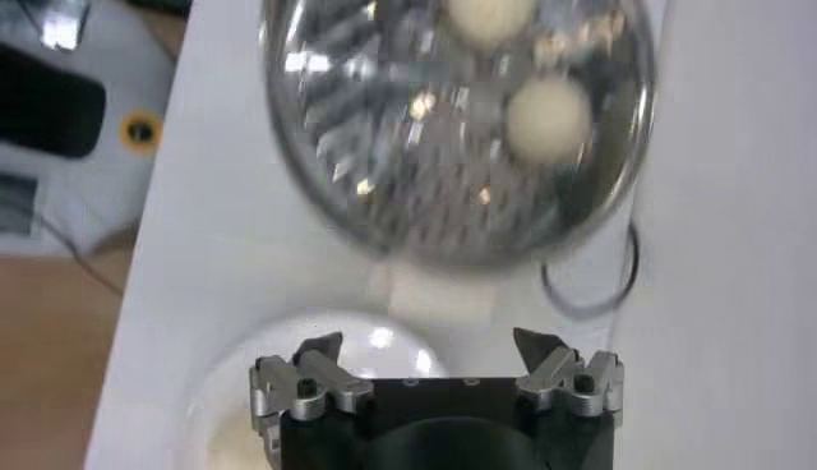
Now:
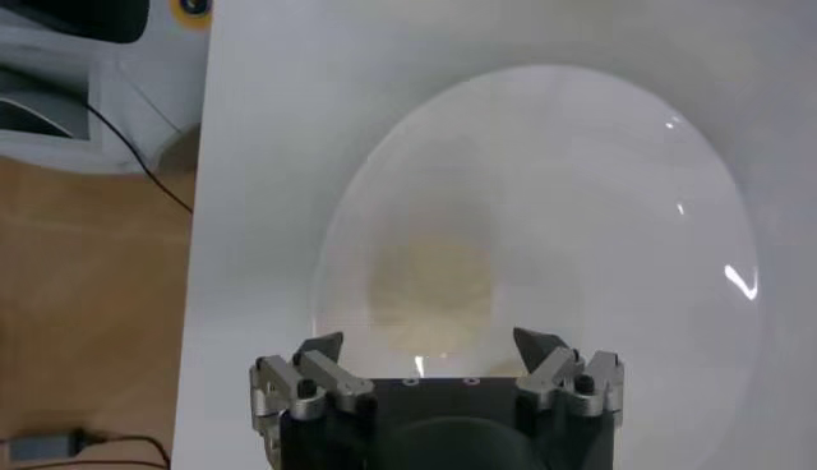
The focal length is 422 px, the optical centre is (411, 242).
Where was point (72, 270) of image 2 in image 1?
out of view
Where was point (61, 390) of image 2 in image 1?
out of view
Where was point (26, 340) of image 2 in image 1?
out of view
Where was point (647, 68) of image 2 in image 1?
[411, 298]
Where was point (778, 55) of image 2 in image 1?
[496, 291]
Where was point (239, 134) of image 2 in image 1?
[138, 339]
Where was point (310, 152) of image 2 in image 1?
[184, 350]
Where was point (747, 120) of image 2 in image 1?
[476, 330]
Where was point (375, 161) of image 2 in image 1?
[221, 363]
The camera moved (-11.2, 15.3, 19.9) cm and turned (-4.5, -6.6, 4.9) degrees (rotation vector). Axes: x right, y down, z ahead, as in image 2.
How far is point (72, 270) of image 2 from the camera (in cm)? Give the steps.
In image 1: out of view, so can't triangulate
Depth by eye ≈ 93.5 cm
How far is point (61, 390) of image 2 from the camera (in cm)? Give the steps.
In image 1: out of view, so can't triangulate
Depth by eye ≈ 94.9 cm
